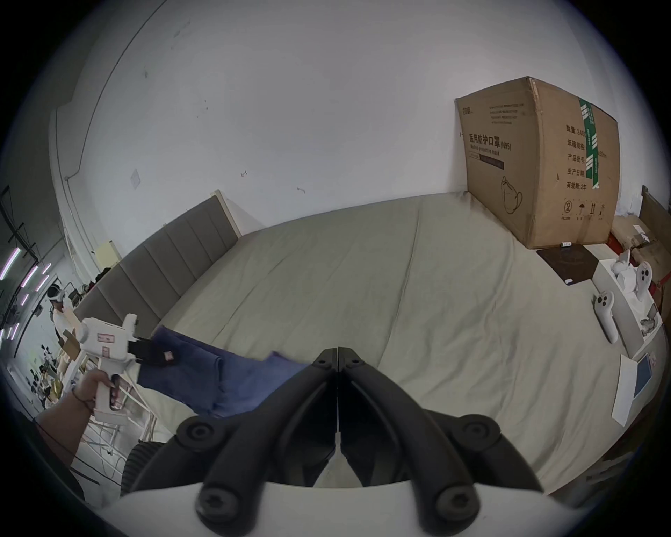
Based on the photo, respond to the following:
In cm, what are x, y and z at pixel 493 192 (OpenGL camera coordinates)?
(63.5, 30.6, -59.0)

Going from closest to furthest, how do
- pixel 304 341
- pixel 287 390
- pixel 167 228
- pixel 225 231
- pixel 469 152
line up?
pixel 287 390 < pixel 304 341 < pixel 469 152 < pixel 167 228 < pixel 225 231

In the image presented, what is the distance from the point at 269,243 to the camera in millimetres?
986

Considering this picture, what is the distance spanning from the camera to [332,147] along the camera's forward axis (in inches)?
36.23

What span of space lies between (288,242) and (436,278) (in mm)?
681

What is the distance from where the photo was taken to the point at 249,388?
33.2cm

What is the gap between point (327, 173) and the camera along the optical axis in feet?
3.325

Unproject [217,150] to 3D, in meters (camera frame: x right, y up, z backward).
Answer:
(-0.777, 0.777, -1.004)

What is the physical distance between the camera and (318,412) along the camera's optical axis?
6.9 centimetres

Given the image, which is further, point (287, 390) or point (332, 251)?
point (332, 251)

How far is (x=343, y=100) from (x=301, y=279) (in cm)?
89.2

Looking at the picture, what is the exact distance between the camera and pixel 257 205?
3.975 feet

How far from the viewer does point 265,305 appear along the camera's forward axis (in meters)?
0.564

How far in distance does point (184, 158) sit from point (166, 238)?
2.498 feet

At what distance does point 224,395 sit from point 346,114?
117.8 centimetres

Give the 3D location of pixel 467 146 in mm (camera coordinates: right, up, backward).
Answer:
(652, 605, -719)

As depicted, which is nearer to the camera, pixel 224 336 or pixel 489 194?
pixel 224 336

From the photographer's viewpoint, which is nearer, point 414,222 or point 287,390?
point 287,390

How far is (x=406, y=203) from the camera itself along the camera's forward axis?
0.896m

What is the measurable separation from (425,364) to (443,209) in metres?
0.686

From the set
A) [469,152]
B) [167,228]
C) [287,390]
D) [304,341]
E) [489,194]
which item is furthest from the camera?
[167,228]

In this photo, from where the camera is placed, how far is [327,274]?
604 mm

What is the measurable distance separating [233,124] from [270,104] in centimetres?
27.7
